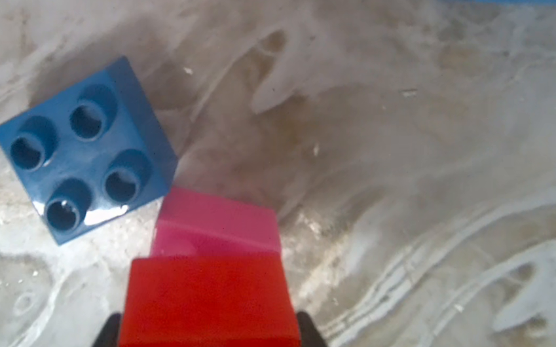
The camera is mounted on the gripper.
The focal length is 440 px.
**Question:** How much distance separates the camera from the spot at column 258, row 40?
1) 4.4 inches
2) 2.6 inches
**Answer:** 1

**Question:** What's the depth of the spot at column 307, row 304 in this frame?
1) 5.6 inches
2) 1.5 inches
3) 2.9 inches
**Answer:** 1

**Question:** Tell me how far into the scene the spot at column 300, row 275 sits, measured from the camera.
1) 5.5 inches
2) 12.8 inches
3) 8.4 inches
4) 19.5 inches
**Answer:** 1

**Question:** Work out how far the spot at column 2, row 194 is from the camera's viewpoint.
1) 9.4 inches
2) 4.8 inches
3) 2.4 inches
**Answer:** 2

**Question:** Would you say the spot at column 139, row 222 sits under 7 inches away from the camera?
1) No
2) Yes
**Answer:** 2

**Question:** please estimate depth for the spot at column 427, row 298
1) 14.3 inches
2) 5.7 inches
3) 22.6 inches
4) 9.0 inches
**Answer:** 2

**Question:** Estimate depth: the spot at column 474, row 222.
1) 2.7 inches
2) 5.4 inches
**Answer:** 2

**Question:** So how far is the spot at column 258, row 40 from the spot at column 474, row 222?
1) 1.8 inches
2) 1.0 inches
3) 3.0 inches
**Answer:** 3

